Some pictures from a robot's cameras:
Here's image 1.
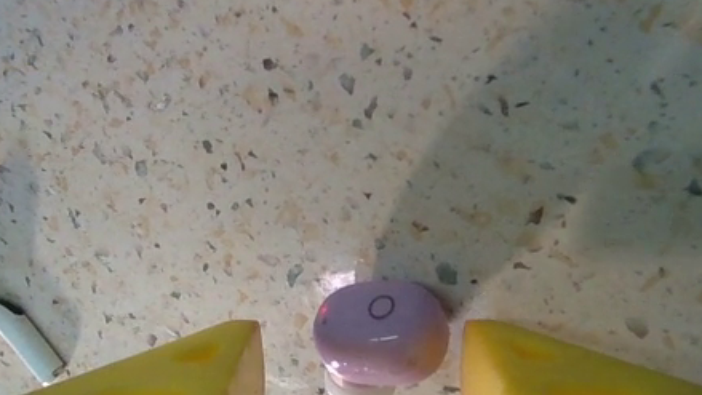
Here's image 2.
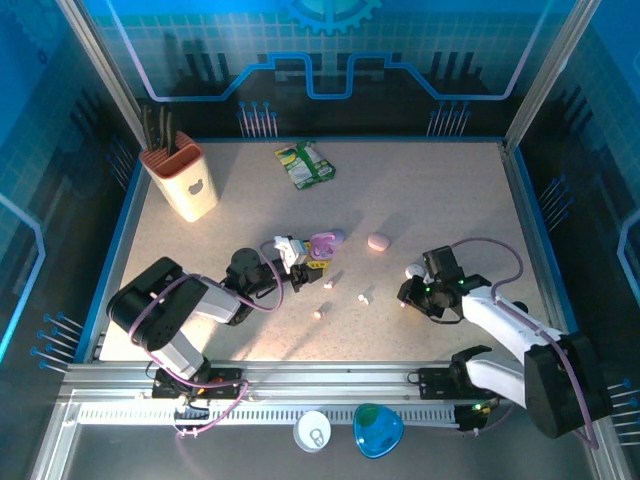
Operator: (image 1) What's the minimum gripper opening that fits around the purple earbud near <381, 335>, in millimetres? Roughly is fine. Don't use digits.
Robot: Nineteen millimetres.
